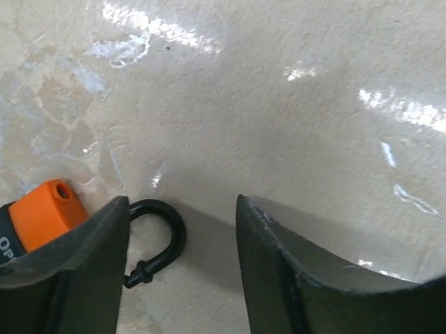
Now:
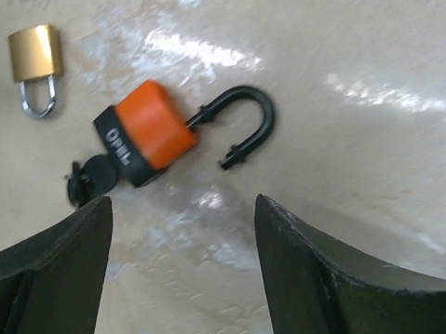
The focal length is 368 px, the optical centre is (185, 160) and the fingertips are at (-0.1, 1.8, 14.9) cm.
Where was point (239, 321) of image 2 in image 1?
out of view
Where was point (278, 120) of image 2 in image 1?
[188, 240]
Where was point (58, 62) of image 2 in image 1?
out of view
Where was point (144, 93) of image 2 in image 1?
[40, 200]
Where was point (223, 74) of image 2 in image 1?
[133, 180]
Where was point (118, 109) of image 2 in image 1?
[13, 211]
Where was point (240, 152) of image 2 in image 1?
[147, 273]
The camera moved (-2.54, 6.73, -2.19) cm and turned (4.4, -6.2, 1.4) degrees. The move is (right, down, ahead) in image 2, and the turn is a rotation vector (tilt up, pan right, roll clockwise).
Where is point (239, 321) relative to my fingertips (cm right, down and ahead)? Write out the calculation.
Same point in image 1: out of view, so can't triangulate
Depth by eye: about 19.9 cm
Right of the camera = (x - centre x) * depth / focal length = (239 - 185) * 19.9 / 368 = 2.9 cm
Down from the camera = (y - centre y) * depth / focal length = (321 - 160) * 19.9 / 368 = 8.7 cm
Offset = (right, down, depth) - fingertips = (2.9, 8.7, 19.9) - (-0.1, 1.8, 14.9) = (3.0, 6.9, 5.0) cm
Between the fingers? no
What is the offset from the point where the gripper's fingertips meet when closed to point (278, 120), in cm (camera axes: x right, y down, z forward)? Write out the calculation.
Same point in image 1: (188, 240)
Lens distortion: small
With the camera's turn undone = (188, 240) rotated by (-4.4, 6.2, -1.4) degrees = (231, 270)
Parallax in y = 270 - 120 = 150 px
Pixels from centre = 270 - 160 = 110 px
Depth = (focal length * move down - pixels from centre * move ahead) / parallax = (368 * 6.73 - 110 * (-2.19)) / 150 = (2476.64 - (-240.9)) / 150 = 2717.54 / 150 = 18.1 cm
Right of the camera = (x - centre x) * depth / focal length = (278 - 185) * 18.1 / 368 = 4.6 cm
Down from the camera = (y - centre y) * depth / focal length = (120 - 160) * 18.1 / 368 = -2.0 cm
Offset = (right, down, depth) - fingertips = (4.6, -2.0, 18.1) - (-0.1, 1.8, 14.9) = (4.7, -3.8, 3.2) cm
Between the fingers? no
